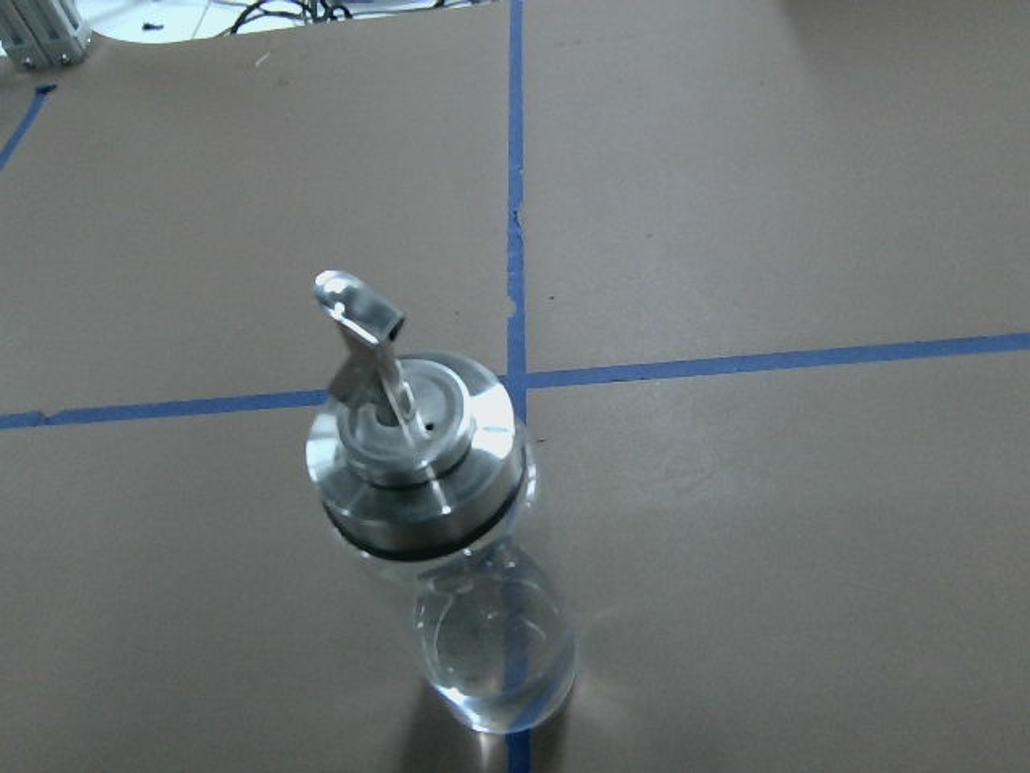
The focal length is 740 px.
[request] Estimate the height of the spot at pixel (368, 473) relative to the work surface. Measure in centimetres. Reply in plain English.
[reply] The spot at pixel (368, 473) is 16.9 centimeters above the work surface.
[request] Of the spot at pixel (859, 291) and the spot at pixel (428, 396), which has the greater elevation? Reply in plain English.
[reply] Of the spot at pixel (859, 291) and the spot at pixel (428, 396), the spot at pixel (428, 396) is higher.
